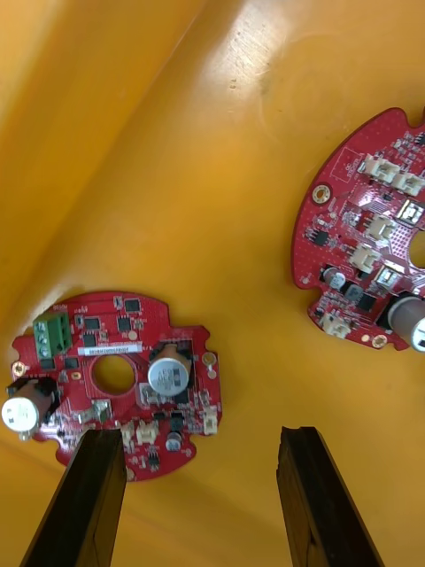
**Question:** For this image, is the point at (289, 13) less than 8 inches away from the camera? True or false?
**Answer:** true

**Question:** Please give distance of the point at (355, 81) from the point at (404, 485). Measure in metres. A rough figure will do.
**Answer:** It comes to 0.19 metres.

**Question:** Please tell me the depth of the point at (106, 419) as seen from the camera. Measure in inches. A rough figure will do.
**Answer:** 6 inches from the camera.

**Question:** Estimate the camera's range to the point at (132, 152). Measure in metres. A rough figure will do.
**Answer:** Close to 0.13 metres.

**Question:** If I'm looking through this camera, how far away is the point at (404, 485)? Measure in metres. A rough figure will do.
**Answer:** Roughly 0.18 metres from the viewpoint.

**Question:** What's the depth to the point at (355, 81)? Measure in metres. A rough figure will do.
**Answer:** Depth: 0.12 metres.

